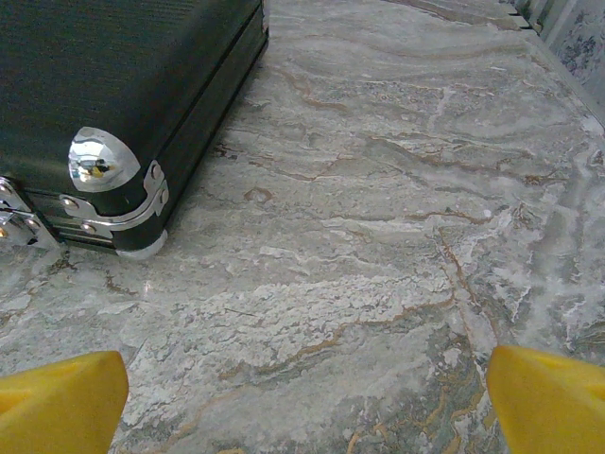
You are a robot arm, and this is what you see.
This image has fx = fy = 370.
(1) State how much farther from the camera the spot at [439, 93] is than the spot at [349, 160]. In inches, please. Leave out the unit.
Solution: 1.9
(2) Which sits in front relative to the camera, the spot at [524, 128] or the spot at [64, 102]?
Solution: spot at [64, 102]
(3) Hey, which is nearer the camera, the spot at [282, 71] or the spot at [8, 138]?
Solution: spot at [8, 138]
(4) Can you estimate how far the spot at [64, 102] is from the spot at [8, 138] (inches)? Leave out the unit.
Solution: 0.9
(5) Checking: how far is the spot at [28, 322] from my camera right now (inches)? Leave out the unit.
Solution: 6.0
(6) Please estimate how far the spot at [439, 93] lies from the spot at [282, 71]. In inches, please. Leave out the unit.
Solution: 4.6
